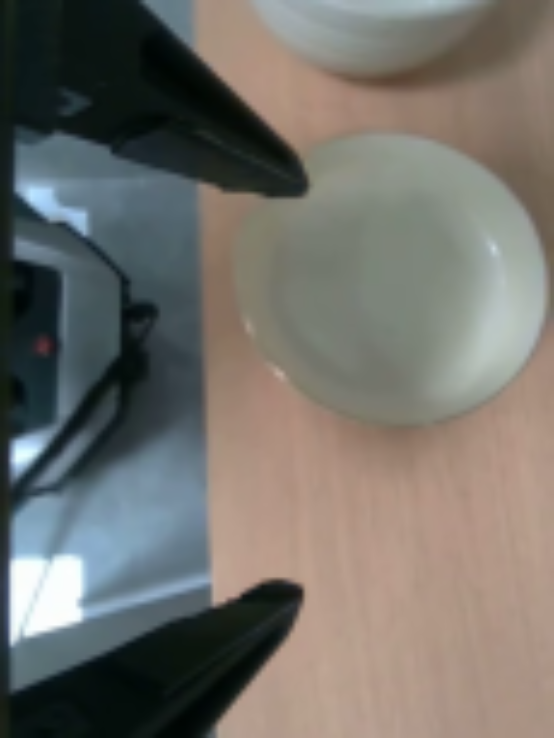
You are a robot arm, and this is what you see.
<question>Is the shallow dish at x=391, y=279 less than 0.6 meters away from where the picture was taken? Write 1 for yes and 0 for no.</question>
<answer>1</answer>
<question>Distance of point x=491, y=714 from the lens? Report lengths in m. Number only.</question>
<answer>0.219</answer>
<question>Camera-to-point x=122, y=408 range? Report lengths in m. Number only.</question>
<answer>0.894</answer>
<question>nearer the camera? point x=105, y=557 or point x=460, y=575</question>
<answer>point x=460, y=575</answer>
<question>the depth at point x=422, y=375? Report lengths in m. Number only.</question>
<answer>0.243</answer>
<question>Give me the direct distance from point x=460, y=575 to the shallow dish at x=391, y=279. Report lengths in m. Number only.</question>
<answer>0.143</answer>
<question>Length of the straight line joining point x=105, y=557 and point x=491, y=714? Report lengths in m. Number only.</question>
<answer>0.824</answer>
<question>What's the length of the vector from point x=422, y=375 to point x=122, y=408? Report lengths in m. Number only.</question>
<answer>0.740</answer>
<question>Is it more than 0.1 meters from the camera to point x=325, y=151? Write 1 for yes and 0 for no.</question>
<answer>1</answer>
